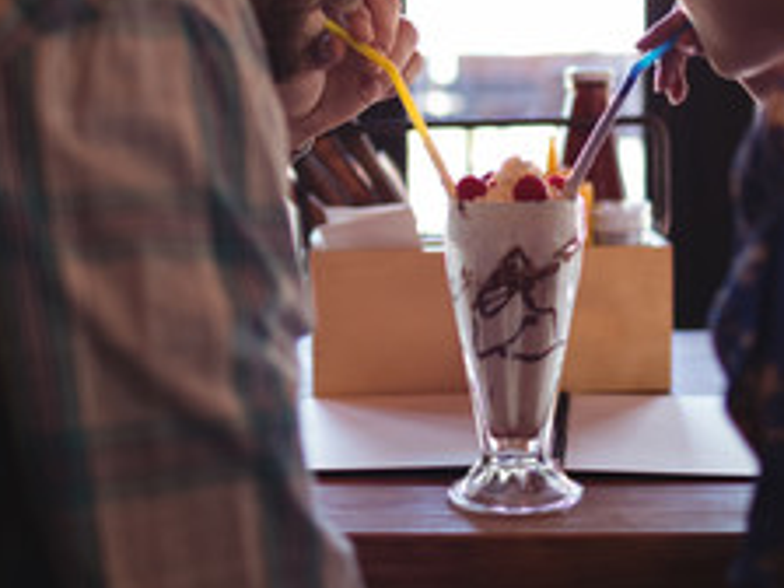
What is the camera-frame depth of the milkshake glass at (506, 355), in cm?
104.3
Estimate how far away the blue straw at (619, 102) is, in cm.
119.6
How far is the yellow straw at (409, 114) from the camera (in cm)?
125.6
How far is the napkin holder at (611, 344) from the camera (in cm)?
138.3
